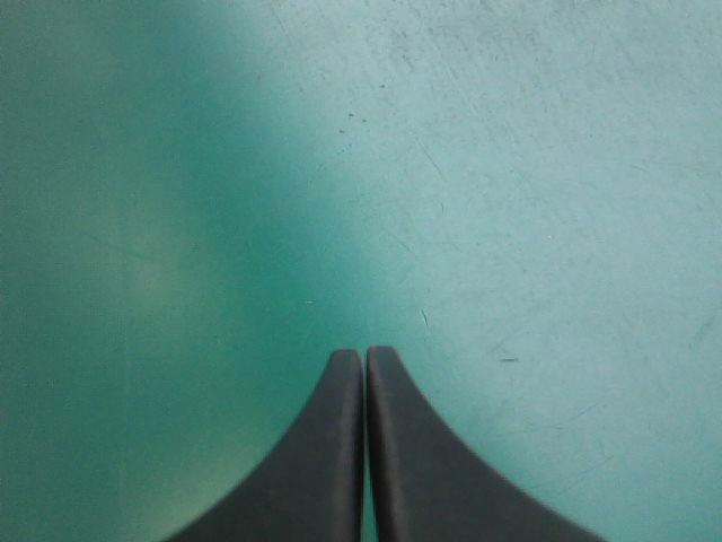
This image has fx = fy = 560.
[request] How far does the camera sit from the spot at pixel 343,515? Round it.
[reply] ~6 centimeters.
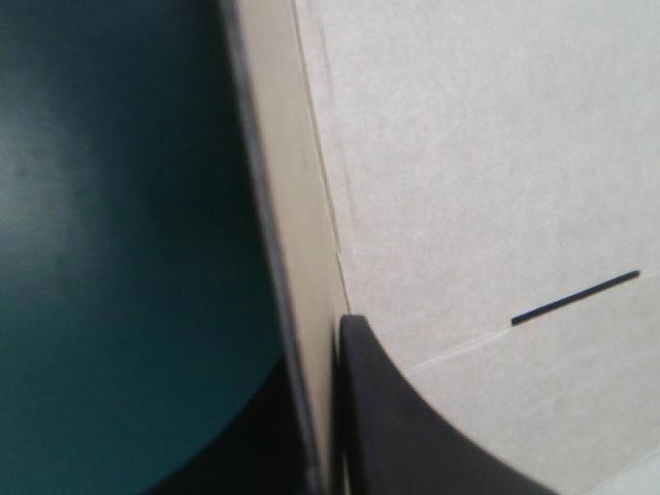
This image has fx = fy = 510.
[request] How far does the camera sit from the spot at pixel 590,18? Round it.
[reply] ~19 centimeters.
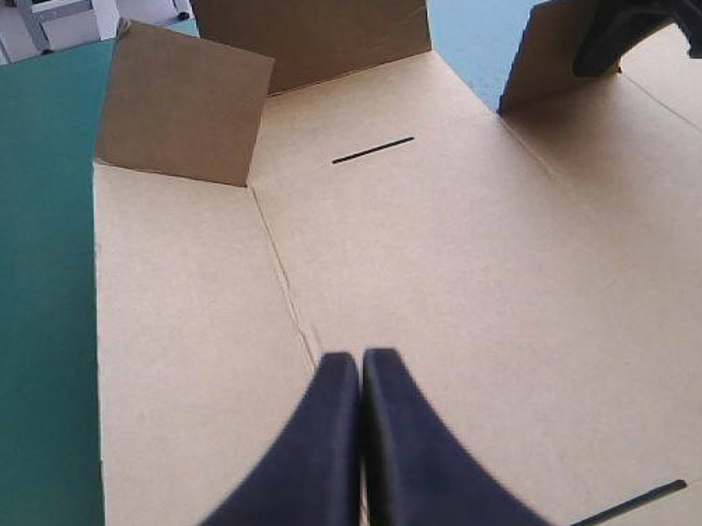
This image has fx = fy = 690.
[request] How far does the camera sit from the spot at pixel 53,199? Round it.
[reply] ~48 centimeters.
